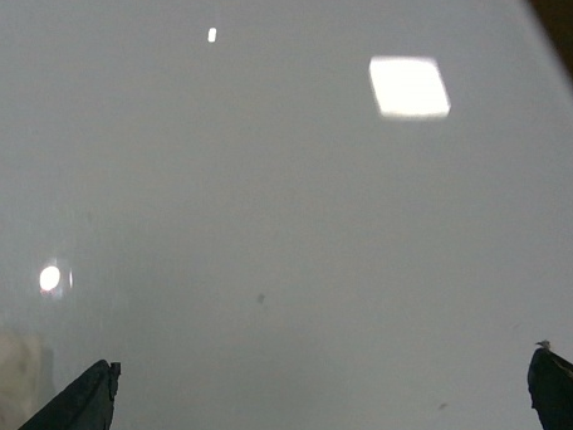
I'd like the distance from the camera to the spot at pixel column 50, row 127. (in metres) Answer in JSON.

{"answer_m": 0.385}

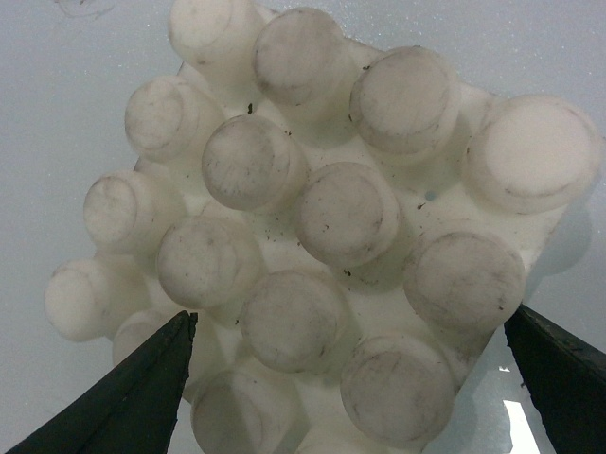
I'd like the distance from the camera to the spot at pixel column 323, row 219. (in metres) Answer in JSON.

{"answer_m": 0.089}

